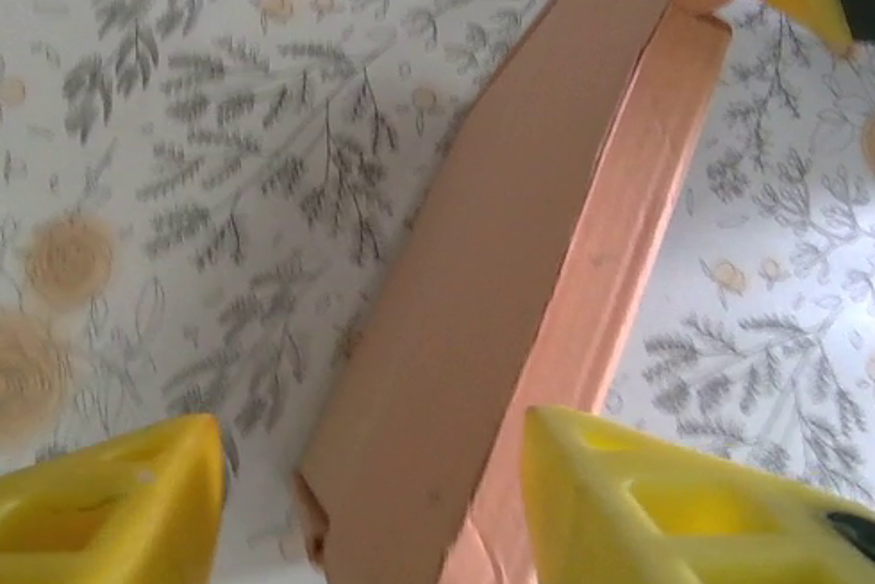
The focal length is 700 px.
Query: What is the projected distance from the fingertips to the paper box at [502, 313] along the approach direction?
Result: 1.3 in
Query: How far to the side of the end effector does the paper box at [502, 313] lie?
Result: Right by 0.9 in
